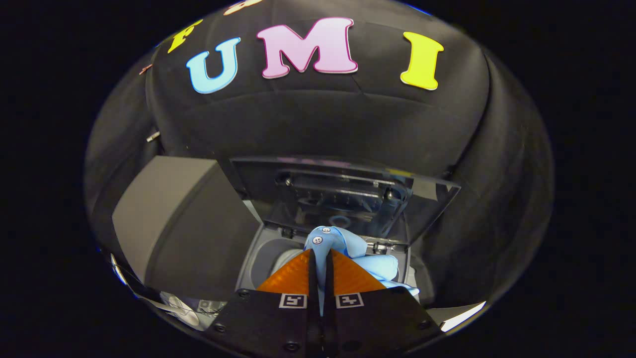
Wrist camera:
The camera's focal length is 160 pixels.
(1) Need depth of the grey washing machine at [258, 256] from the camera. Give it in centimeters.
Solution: 33.6
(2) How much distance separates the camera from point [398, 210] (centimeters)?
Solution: 25.0
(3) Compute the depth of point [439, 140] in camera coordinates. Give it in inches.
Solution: 21.2
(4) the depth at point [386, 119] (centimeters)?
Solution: 53.9
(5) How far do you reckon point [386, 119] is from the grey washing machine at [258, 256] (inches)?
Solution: 26.0
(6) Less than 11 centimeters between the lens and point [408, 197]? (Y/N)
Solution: N
